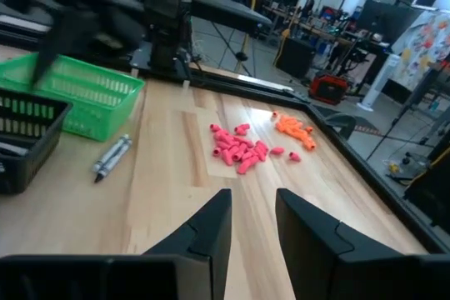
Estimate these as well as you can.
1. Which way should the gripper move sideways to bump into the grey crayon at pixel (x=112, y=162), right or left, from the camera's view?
left
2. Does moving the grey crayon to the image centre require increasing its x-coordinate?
yes
